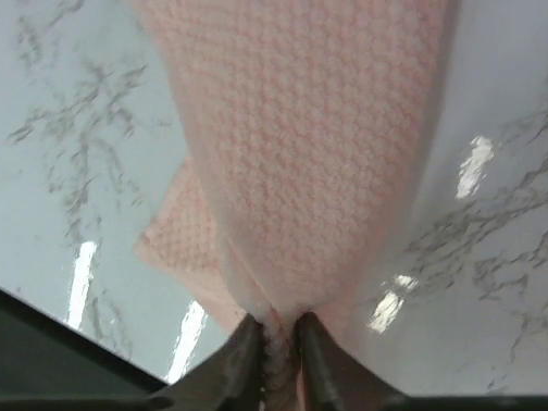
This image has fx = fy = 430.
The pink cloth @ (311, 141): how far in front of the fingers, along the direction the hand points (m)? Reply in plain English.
Something like 0.040 meters.
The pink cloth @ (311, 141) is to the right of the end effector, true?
Yes
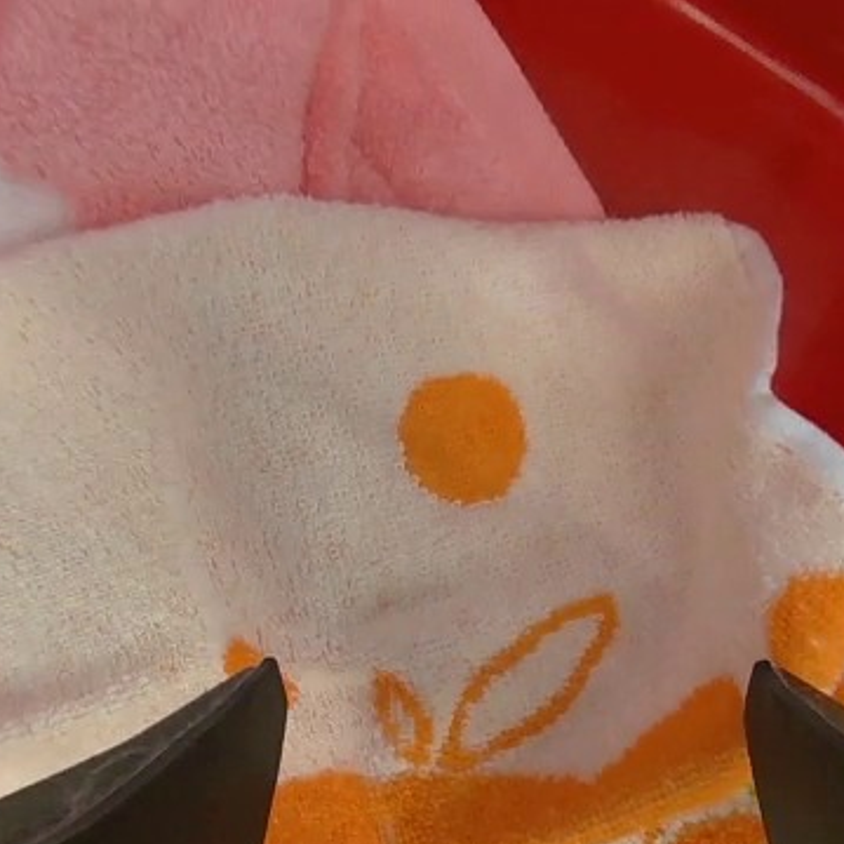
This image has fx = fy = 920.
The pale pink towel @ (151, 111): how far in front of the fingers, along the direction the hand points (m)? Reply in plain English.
Something like 0.077 meters.
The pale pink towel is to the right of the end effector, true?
No
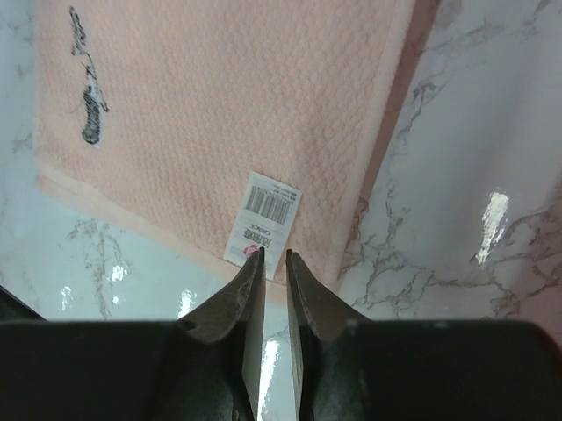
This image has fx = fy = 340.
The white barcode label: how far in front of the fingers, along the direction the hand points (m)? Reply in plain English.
Something like 0.036 meters.
